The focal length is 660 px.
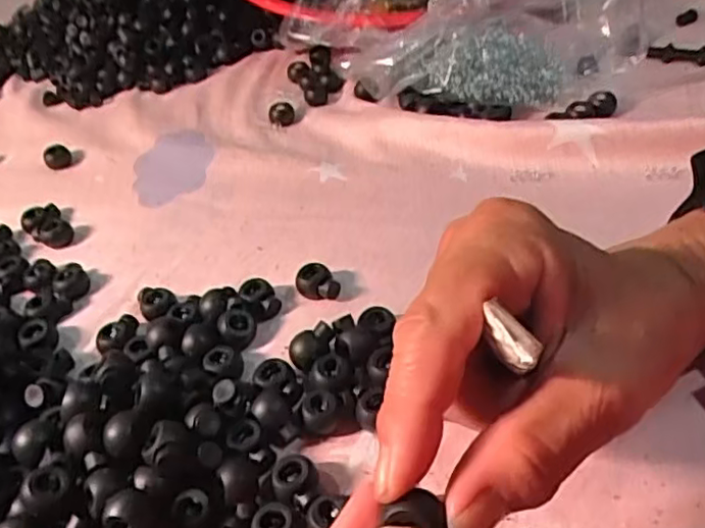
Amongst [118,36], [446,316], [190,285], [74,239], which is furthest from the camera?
[118,36]

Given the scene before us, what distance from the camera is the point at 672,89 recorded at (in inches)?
16.33

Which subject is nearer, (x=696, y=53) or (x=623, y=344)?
(x=623, y=344)

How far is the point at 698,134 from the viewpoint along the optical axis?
35.6cm

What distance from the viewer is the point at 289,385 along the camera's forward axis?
274 mm

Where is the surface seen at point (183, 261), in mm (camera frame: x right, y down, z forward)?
(-91, -1, 357)

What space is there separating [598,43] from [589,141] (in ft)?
0.36

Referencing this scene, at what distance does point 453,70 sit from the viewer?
422mm

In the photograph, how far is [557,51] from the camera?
431 mm

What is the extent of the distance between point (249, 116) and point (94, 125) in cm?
11.8

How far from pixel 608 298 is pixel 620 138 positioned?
0.664 feet

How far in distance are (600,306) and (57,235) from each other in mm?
312

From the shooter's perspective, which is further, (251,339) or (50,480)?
(251,339)

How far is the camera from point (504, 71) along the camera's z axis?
1.386 ft

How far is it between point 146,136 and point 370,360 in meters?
0.27

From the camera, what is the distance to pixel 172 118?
477mm

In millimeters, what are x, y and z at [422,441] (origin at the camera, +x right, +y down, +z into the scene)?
(18, 45, 168)

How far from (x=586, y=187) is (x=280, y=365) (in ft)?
0.66

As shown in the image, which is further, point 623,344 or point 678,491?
point 678,491

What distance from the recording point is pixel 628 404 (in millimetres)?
180

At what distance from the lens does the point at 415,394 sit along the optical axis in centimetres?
17.1

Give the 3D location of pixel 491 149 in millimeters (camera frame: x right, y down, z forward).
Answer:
(80, -66, 380)

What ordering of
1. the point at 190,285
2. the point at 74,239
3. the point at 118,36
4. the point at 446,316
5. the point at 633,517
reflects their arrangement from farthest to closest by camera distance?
the point at 118,36, the point at 74,239, the point at 190,285, the point at 633,517, the point at 446,316
